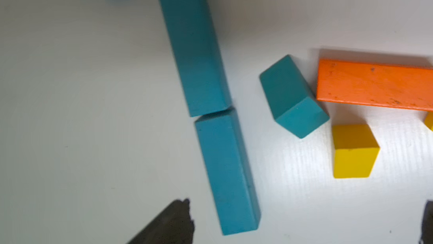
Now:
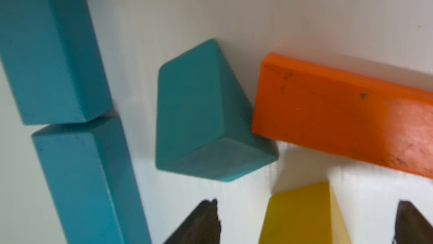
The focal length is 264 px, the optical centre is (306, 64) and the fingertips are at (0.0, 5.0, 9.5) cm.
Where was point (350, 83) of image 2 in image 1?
[364, 64]
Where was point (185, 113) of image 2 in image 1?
[282, 91]
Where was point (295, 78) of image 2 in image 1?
[336, 66]
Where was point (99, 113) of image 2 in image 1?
[229, 105]
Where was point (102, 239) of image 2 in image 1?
[232, 181]
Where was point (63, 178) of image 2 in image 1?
[211, 145]
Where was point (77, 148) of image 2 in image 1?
[220, 125]
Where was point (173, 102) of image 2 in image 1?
[273, 88]
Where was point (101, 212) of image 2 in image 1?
[232, 163]
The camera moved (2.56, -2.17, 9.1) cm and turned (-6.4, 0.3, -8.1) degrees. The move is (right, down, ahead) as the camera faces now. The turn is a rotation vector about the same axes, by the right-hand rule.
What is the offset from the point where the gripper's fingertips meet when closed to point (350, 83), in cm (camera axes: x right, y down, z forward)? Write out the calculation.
Match in image 1: (364, 64)
Lens distortion: small
Without the rotation = (364, 64) rotated by (6.4, -0.3, 8.1) degrees = (364, 43)
Parallax in y = 43 - 83 = -40 px
Pixels from centre = 43 - 64 = -21 px
Depth = (focal length × move down - pixels from centre × move ahead) / parallax = (264 × (-2.17) - (-21) × 9.1) / (-40) = (-572.88 - (-191.1)) / (-40) = -381.78 / (-40) = 9.5 cm
Right of the camera = (x - centre x) × depth / focal length = (350 - 306) × 9.5 / 264 = 1.6 cm
Down from the camera = (y - centre y) × depth / focal length = (83 - 64) × 9.5 / 264 = 0.7 cm
From the fingertips = (right, down, depth) - fingertips = (1.6, 0.7, 9.5) - (0.0, 5.0, 9.5) = (1.6, -4.3, 0.0) cm
Between the fingers? no
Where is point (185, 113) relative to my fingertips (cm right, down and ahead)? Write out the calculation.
Match in image 1: (282, 91)
Lens distortion: small
Without the rotation = (282, 91) rotated by (6.4, -0.3, 8.1) degrees = (279, 58)
Parallax in x = 279 - 185 = 94 px
Pixels from centre = 279 - 306 = -27 px
Depth = (focal length × move right - pixels from centre × move ahead) / parallax = (264 × 2.56 - (-27) × 9.1) / 94 = (675.84 - (-245.7)) / 94 = 921.54 / 94 = 9.8 cm
Right of the camera = (x - centre x) × depth / focal length = (185 - 306) × 9.8 / 264 = -4.5 cm
Down from the camera = (y - centre y) × depth / focal length = (113 - 64) × 9.8 / 264 = 1.8 cm
From the fingertips = (right, down, depth) - fingertips = (-4.5, 1.8, 9.8) - (0.0, 5.0, 9.5) = (-4.5, -3.2, 0.3) cm
Between the fingers? no
